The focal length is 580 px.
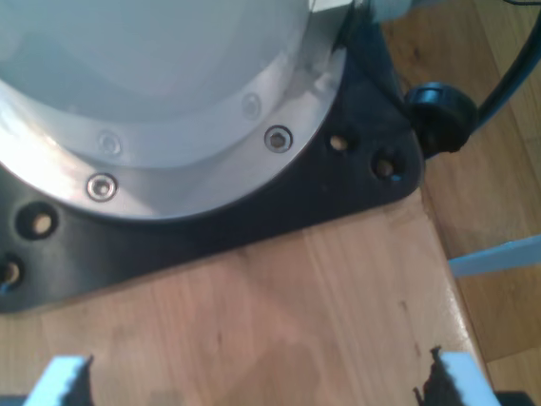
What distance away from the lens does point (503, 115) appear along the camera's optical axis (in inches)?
43.44

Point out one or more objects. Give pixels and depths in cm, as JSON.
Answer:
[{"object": "black mounting plate", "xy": [252, 206], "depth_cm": 17.6}]

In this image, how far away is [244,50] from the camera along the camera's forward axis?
3.58 inches

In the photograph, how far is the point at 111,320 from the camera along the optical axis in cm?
18.0

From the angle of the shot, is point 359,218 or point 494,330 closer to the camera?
point 359,218

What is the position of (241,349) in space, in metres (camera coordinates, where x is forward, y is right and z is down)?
(0.182, -0.009, 0.046)

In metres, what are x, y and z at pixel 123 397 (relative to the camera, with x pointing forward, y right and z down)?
(0.176, -0.045, 0.059)

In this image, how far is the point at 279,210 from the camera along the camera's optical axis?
0.186 meters

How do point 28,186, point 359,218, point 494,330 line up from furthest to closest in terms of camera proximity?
point 494,330 > point 359,218 > point 28,186

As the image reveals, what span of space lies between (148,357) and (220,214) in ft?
0.164

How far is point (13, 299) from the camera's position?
0.174m

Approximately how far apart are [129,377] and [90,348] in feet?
0.049

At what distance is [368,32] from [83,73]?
84 millimetres

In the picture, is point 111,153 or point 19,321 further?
point 19,321

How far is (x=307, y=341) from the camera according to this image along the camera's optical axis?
0.184 metres

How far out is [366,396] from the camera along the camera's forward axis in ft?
0.600

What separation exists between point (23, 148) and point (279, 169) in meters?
0.072

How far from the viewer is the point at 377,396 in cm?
18.3
